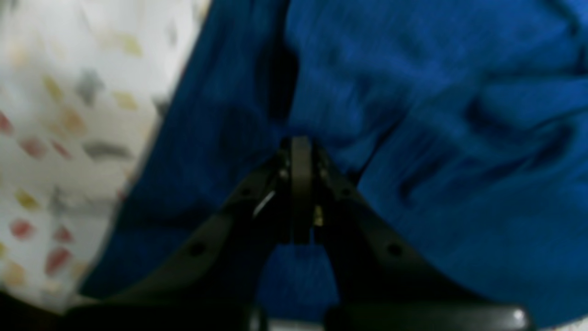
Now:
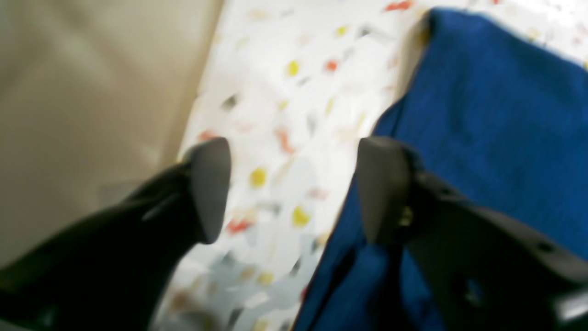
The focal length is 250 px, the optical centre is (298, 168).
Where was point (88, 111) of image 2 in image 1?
out of view
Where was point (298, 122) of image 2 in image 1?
out of view
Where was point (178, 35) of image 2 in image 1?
out of view
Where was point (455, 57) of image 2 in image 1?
out of view
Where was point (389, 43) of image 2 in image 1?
out of view
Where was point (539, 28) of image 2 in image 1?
out of view
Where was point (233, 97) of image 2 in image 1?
out of view
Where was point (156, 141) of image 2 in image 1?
out of view
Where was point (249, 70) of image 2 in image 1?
out of view
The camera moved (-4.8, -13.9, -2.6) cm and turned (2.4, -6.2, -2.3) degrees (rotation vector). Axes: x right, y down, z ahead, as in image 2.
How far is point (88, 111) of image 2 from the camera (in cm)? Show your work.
Match in image 1: out of view, so can't triangulate
Depth ≈ 15.5 cm
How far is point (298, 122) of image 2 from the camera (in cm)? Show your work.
Match in image 1: out of view, so can't triangulate
Depth ≈ 16.1 cm
